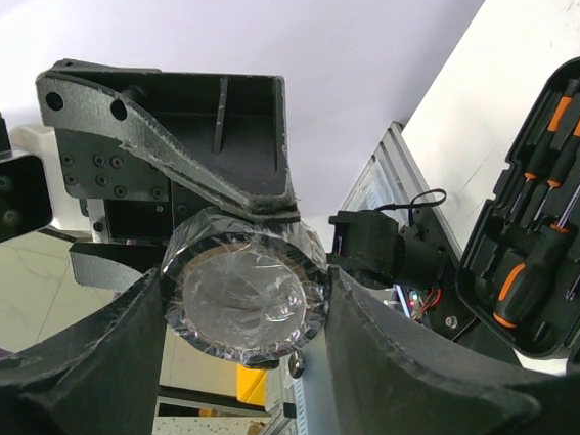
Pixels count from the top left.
- What's the 3D distance pixel (243, 341) to pixel (95, 428)? Tell me briefly.
- Roughly 2.7 inches in a straight line.
- What's the length of the vector from pixel (392, 341) to pixel (554, 306)? Tell me briefly.
- That's roughly 14.4 inches.
- Could you work out the distance between pixel (94, 157) and pixel (222, 146)? Tell me briefly.
- It's about 3.0 inches.
- I want to know how far pixel (94, 157) is from the camera. Tell me briefly.
- That's 7.6 inches.
- Identify the one closer to the camera: pixel (152, 253) or pixel (392, 341). Tell me briefly.
- Looks like pixel (392, 341).
- Determine whether pixel (554, 306) is located at a distance greater than 7.1 inches from the camera.
- Yep
- What depth does the camera see pixel (95, 428) at? Tell me briefly.
- 2.8 inches, roughly.
